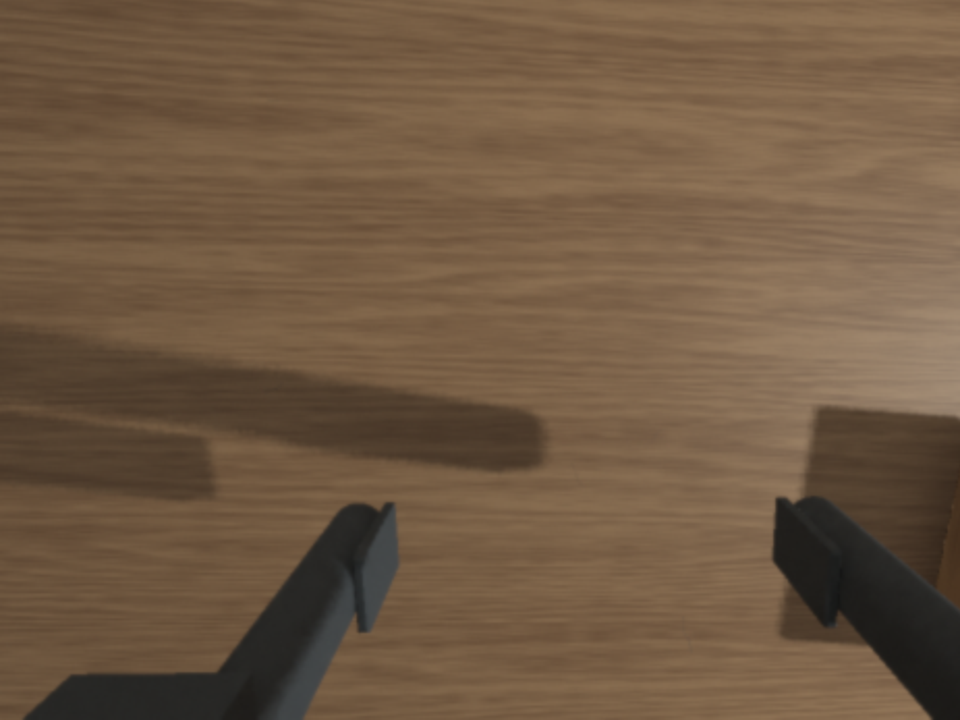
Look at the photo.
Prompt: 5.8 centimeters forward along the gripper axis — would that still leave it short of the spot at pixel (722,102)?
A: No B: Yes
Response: A

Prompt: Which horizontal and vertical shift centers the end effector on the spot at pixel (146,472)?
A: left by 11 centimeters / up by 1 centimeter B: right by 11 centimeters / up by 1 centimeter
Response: A

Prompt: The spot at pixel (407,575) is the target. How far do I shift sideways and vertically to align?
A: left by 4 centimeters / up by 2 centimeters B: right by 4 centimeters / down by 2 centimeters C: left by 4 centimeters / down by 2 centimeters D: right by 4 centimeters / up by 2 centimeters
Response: C

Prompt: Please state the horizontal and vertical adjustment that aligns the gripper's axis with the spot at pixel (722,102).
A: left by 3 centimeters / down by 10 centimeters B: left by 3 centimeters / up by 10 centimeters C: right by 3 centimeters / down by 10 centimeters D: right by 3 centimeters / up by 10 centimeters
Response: D

